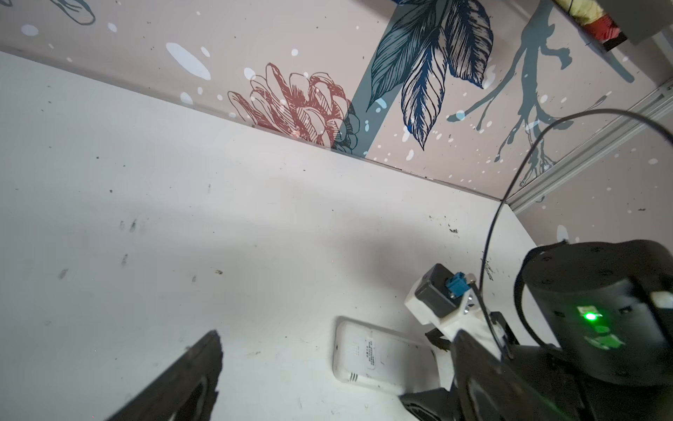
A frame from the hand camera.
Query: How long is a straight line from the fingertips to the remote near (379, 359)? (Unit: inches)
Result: About 8.3 inches straight-line.
